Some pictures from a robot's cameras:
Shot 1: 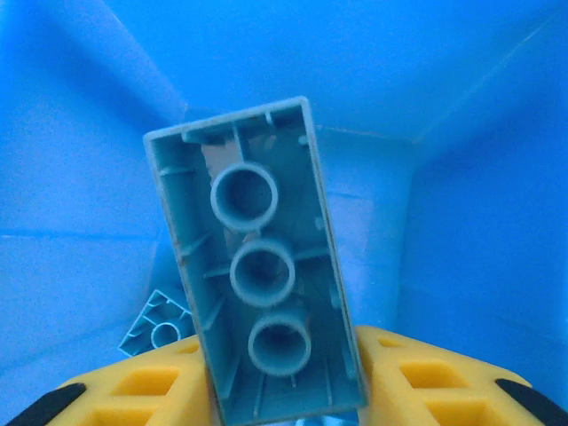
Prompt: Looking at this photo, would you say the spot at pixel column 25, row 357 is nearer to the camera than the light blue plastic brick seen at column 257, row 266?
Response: No

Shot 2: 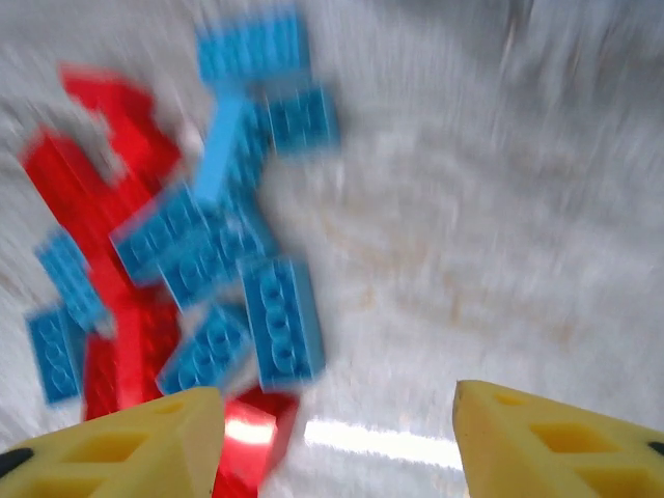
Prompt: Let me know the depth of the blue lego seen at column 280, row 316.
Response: Depth: 218 millimetres.

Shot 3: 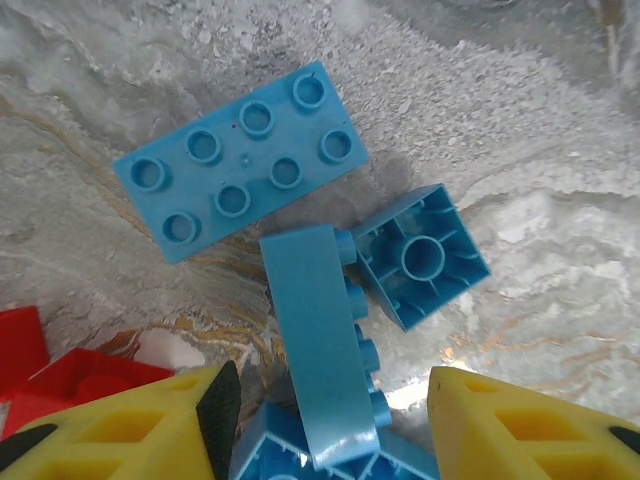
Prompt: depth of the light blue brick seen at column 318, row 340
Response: 101 millimetres or so.

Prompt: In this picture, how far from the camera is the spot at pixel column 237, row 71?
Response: It's 124 millimetres away.

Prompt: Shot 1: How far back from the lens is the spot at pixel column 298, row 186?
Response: I'd say 77 millimetres.

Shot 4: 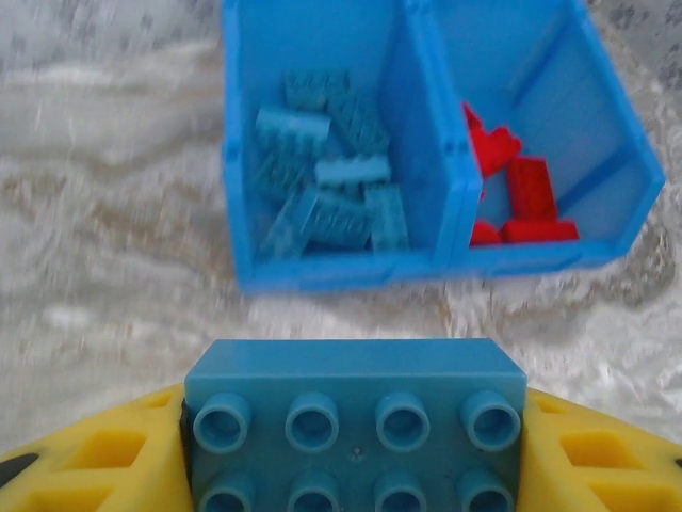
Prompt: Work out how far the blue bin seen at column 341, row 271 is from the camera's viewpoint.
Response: Somewhere near 299 millimetres.

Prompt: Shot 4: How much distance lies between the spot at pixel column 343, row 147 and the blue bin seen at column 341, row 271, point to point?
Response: Somewhere around 153 millimetres.

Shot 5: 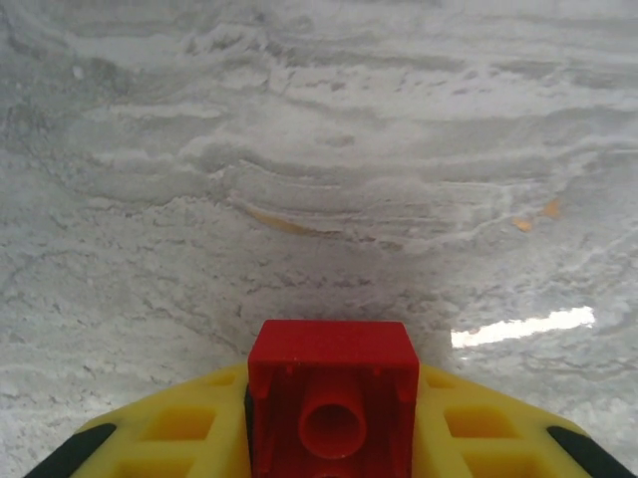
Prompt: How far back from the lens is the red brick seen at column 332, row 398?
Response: Its depth is about 72 millimetres.

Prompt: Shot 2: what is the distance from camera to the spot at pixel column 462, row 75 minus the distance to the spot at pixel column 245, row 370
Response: Approximately -33 millimetres.

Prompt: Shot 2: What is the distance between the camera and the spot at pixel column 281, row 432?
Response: The camera is 216 millimetres from the spot at pixel column 281, row 432.

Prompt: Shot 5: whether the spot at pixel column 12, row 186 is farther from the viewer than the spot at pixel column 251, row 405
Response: Yes

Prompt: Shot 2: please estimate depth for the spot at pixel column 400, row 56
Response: It's roughly 221 millimetres from the lens.

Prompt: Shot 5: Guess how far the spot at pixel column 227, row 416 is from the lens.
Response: Approximately 65 millimetres.

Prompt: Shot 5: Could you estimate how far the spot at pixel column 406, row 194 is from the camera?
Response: The depth is 93 millimetres.

